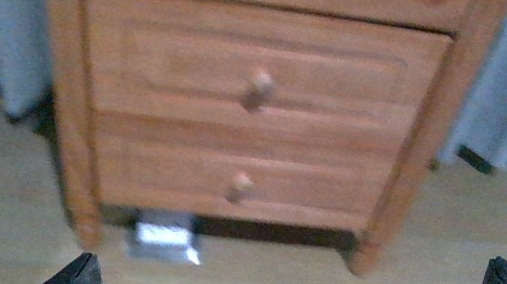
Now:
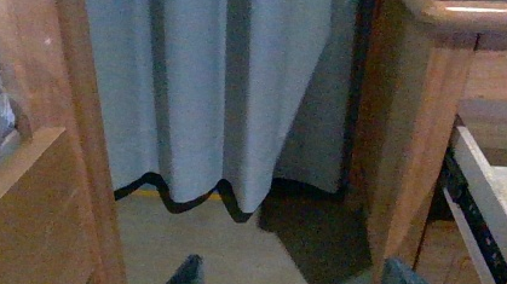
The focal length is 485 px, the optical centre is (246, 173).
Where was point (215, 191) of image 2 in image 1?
hidden
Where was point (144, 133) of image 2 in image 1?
hidden
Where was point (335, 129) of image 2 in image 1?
hidden
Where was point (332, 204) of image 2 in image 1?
hidden
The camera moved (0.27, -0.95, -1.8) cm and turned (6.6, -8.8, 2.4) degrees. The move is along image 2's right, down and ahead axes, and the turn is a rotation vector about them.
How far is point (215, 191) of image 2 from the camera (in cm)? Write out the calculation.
Match in image 1: hidden, so can't triangulate
Depth by eye ≈ 104.2 cm
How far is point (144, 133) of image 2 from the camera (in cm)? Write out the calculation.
Match in image 1: hidden, so can't triangulate
Depth by eye ≈ 88.8 cm
